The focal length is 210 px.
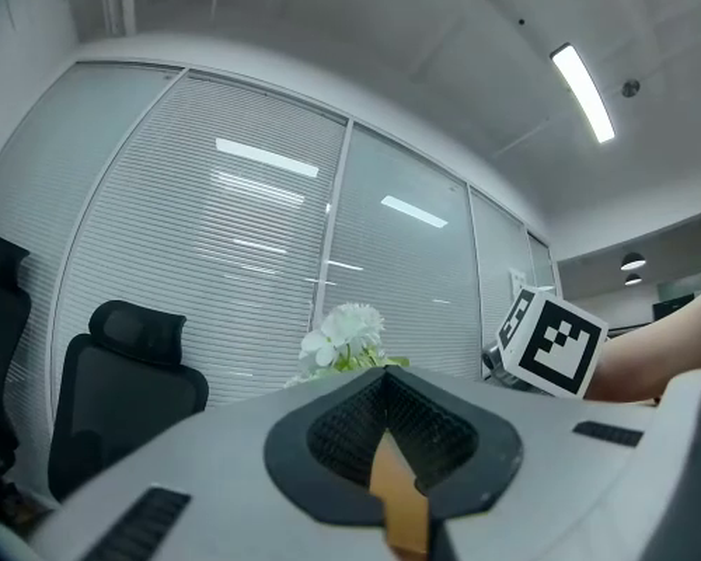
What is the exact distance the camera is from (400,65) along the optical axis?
1.445 meters

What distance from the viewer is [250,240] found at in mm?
806

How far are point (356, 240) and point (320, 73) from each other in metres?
1.286

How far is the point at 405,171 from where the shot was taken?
3.976 ft

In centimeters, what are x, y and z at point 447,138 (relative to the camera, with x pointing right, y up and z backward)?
(86.1, 128.6, -153.2)

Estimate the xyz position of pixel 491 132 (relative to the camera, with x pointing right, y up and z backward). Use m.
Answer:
(1.708, 1.813, -1.884)

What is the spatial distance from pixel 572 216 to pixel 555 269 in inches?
34.22

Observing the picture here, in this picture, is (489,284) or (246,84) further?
(489,284)

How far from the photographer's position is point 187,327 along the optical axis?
2.196 ft

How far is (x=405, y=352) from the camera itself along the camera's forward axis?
98.0 centimetres

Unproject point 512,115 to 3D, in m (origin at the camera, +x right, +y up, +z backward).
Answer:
(1.845, 1.896, -1.588)

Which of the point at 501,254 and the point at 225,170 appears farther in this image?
the point at 501,254

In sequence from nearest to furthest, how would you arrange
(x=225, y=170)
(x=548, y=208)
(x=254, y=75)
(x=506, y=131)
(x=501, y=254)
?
(x=225, y=170) → (x=254, y=75) → (x=501, y=254) → (x=506, y=131) → (x=548, y=208)

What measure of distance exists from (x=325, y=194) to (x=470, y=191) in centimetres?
123.9

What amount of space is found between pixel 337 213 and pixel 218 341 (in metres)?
0.722

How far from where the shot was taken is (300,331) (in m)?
0.828

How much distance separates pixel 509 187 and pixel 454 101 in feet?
3.864

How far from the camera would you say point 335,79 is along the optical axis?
3.741 ft

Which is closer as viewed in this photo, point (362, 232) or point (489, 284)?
point (362, 232)

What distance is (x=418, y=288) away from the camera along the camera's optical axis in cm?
107.5

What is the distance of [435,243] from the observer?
1.186 metres

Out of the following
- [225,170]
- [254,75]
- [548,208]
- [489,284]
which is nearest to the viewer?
[225,170]

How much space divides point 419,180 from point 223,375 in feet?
4.791
